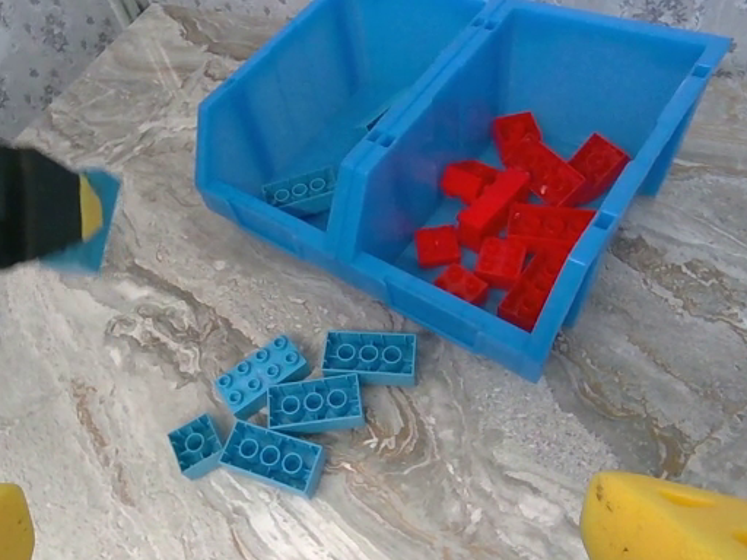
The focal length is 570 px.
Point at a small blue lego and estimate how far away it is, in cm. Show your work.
Position in the image: (279, 460)
Opposite edges: (265, 481), (282, 433)
Size in pixels = sqrt((282 - 265)**2 + (481 - 433)**2) = 51 px
Physical size ~ 3.3 cm
Distance = focal length * physical size / size in pixels = 570 * 3.3 / 51 = 36.9 cm
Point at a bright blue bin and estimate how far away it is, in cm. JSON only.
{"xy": [458, 59], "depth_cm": 40.6}
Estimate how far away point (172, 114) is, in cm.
63.4
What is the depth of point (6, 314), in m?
0.525
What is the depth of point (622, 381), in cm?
36.8
